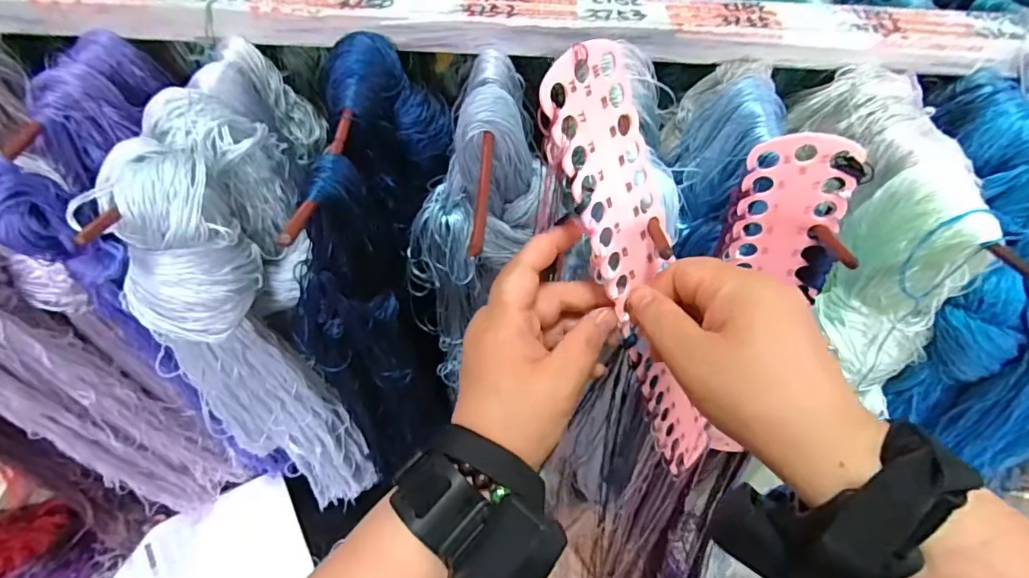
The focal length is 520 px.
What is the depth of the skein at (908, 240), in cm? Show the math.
Opposite edges: (795, 97), (923, 355)
True size ~ 22.8 cm
Apparent size = sqrt((923 - 795)**2 + (355 - 97)**2) = 288 px
Distance = focal length * true size / apparent size = 520 * 22.8 / 288 = 41.2 cm
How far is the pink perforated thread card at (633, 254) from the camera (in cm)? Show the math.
Opposite edges: (567, 48), (679, 474)
True size ~ 26.5 cm
Apparent size = sqrt((679 - 567)**2 + (474 - 48)**2) = 440 px
Distance = focal length * true size / apparent size = 520 * 26.5 / 440 = 31.3 cm
